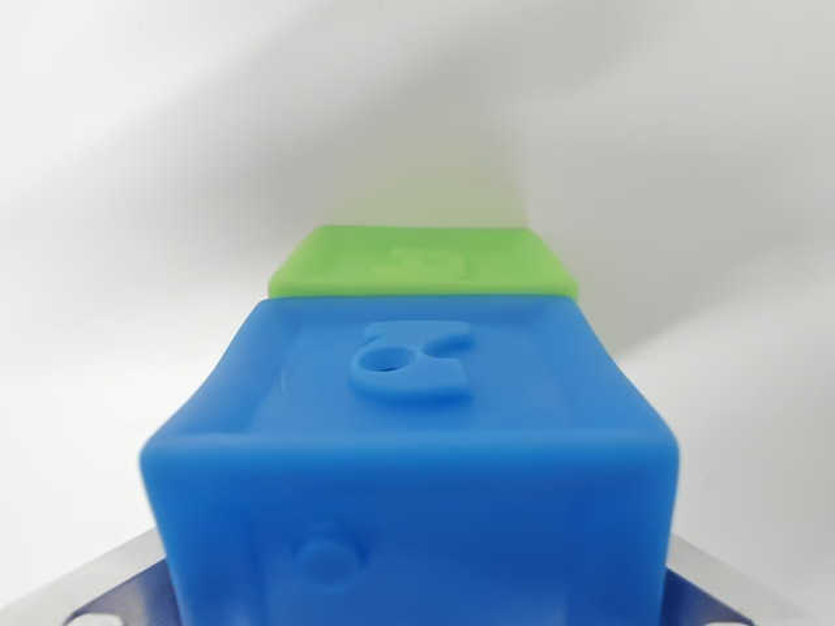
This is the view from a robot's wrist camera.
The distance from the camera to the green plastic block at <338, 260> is 132 mm.
